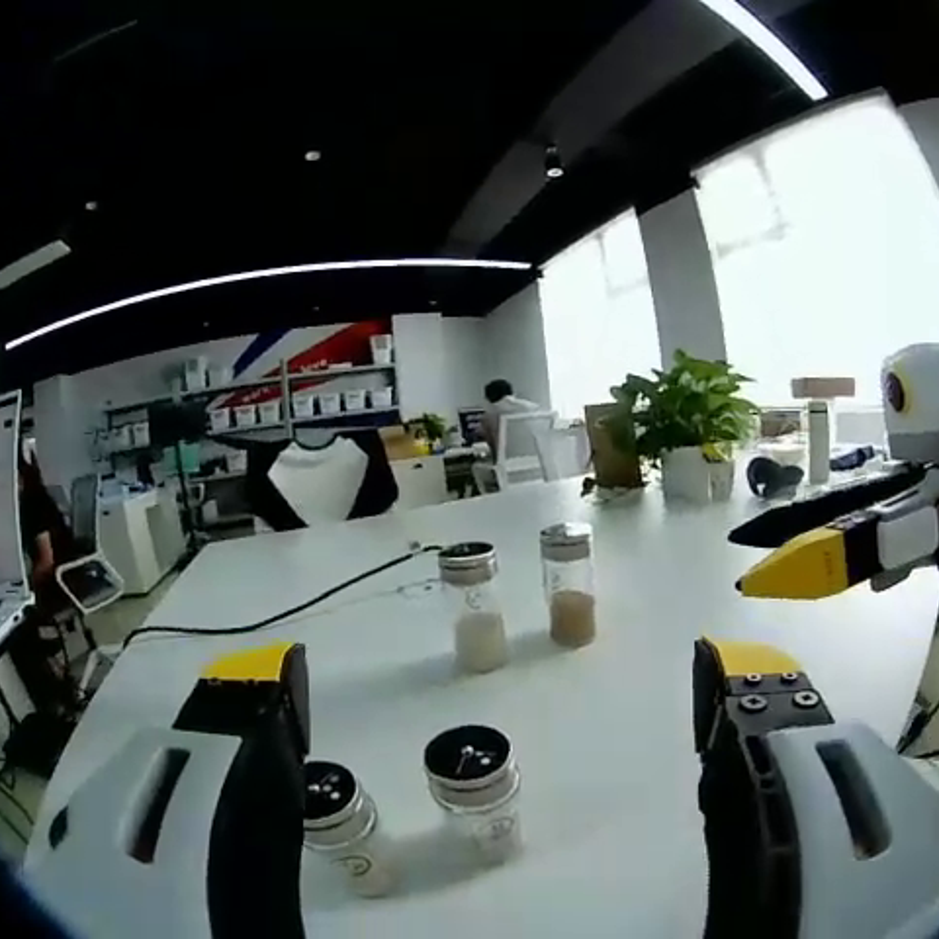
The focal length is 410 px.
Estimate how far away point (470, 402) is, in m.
5.42
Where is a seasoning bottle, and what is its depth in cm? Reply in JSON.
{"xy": [562, 542], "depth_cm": 38.2}
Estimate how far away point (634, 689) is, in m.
0.30
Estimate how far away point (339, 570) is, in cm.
67.9
